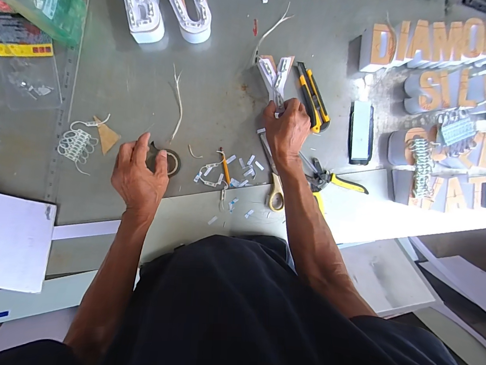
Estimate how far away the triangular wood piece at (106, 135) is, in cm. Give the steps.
Edges: (95, 115), (105, 154)
Real size across the line of sight ≈ 8.5 cm
Apparent size = √((105 - 95)² + (154 - 115)²) = 40 px
Focal length ≈ 240 px
Depth = focal length × real size / apparent size = 240 × 8.5 / 40 = 51.0 cm
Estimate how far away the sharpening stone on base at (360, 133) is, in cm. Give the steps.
Edges: (363, 101), (359, 164)
Real size across the line of sight ≈ 15.1 cm
Apparent size = √((363 - 359)² + (164 - 101)²) = 63 px
Depth = focal length × real size / apparent size = 240 × 15.1 / 63 = 57.5 cm
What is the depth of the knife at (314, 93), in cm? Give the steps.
Edges: (301, 61), (320, 132)
Real size across the line of sight ≈ 16.6 cm
Apparent size = √((320 - 301)² + (132 - 61)²) = 73 px
Depth = focal length × real size / apparent size = 240 × 16.6 / 73 = 54.6 cm
